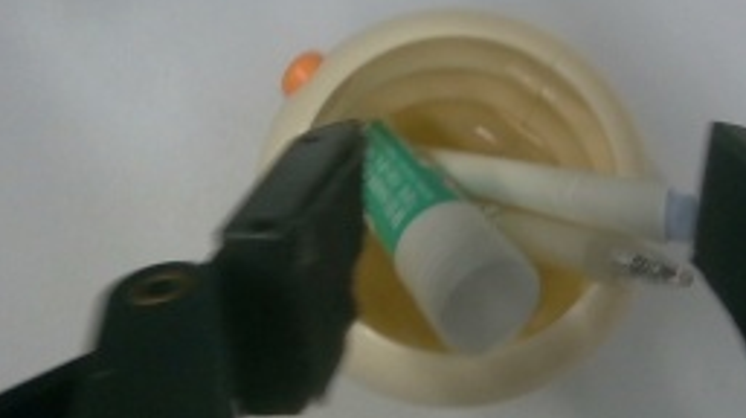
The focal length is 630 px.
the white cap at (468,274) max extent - 35 millimetres.
